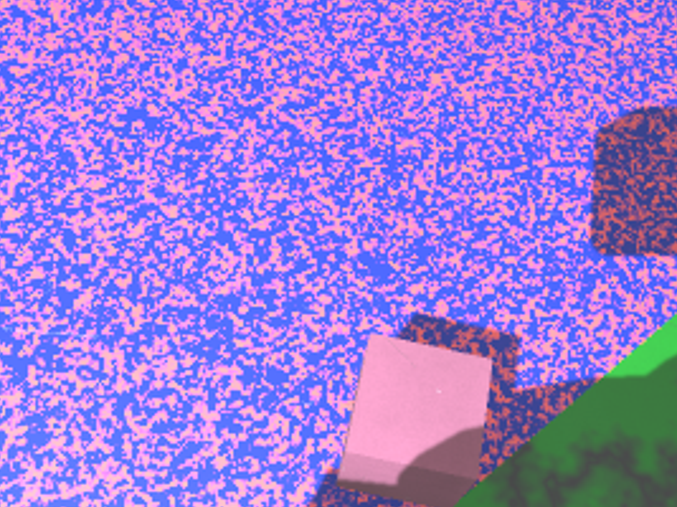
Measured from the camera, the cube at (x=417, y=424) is 181 mm away.
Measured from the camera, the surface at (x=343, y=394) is 219 mm away.
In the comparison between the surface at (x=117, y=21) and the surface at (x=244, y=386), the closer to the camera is the surface at (x=244, y=386).
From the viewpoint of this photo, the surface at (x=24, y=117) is 264 mm away.
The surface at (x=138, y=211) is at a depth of 248 mm.
